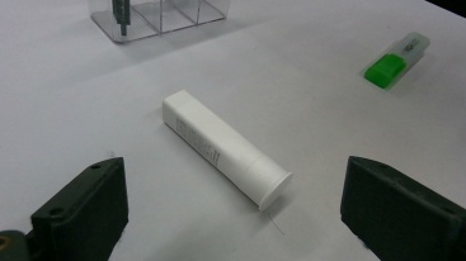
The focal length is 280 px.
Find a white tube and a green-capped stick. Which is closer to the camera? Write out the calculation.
White tube: at (224, 148), depth ≈ 15.2 cm
Green-capped stick: at (396, 58), depth ≈ 26.2 cm
Compare the depths: 15.2 < 26.2
Answer: white tube
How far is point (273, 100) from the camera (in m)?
0.217
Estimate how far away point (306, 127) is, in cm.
20.4
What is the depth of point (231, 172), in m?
0.153
